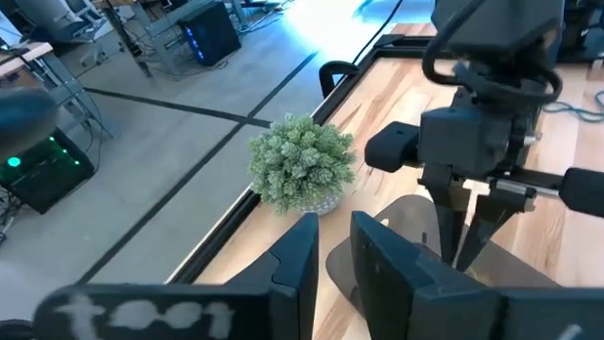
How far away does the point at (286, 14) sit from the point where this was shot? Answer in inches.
158.6 inches

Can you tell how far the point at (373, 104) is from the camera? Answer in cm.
64.9 centimetres

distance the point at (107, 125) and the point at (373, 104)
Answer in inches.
125.0 inches

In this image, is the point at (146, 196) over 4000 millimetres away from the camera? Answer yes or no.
no

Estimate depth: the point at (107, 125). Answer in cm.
307.7 centimetres

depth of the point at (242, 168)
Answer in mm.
2023 millimetres

